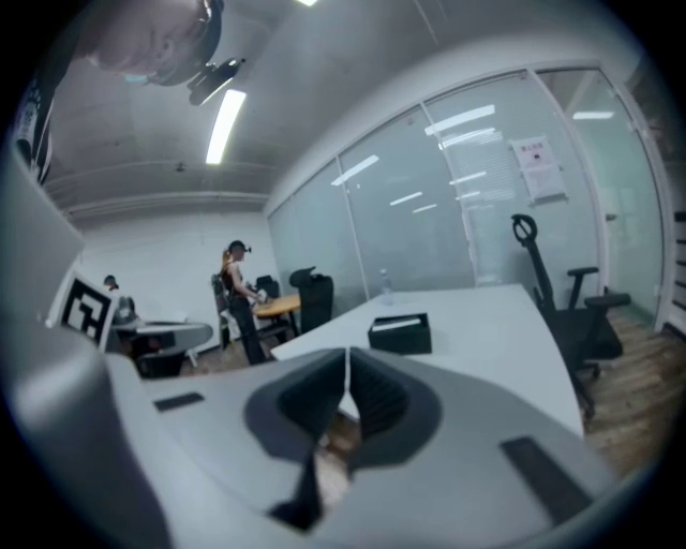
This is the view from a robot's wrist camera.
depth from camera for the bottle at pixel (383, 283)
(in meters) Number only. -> 1.01
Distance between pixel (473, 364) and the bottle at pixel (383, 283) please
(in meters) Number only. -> 0.71
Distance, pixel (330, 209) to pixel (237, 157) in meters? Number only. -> 2.24
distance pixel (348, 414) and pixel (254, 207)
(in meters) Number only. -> 4.10
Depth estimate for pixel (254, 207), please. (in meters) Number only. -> 3.27
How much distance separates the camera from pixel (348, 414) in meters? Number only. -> 0.28
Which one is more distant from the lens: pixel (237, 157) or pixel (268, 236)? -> pixel (268, 236)
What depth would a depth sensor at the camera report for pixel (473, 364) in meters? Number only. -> 0.33
